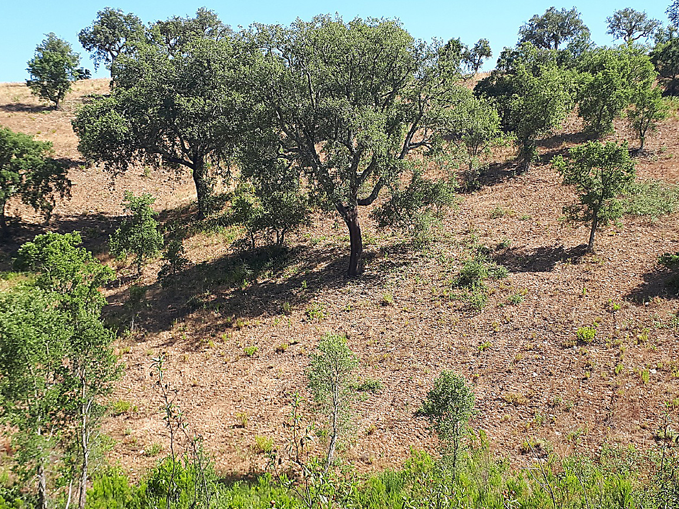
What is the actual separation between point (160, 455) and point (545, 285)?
1654cm

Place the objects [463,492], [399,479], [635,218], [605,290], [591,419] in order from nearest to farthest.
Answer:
[463,492], [399,479], [591,419], [605,290], [635,218]

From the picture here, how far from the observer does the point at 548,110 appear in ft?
109

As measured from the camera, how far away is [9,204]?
123ft

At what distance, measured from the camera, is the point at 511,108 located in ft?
119

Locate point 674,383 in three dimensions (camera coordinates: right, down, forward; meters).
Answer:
(11.02, 4.26, 15.83)

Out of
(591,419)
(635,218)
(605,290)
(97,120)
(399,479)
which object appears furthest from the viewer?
(97,120)

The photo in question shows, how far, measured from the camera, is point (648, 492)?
32.5 feet

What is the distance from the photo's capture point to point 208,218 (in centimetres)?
3607

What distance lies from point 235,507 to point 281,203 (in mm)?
19832

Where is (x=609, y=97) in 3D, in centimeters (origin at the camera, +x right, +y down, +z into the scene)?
(1821, -1061, 3368)

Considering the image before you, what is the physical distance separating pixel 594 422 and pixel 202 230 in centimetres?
2638

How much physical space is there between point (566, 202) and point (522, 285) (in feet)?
31.1

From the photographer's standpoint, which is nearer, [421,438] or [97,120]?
[421,438]

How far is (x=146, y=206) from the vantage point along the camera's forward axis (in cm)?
2772

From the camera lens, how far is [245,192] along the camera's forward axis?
3678 cm

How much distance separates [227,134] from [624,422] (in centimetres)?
2199

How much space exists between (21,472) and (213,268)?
720 inches

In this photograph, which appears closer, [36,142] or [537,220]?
[537,220]

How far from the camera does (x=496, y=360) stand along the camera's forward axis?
19.0 meters

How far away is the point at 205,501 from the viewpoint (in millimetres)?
9842

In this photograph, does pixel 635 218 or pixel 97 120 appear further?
pixel 97 120

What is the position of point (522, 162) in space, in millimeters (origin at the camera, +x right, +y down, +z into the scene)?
(12913, -6497, 35836)
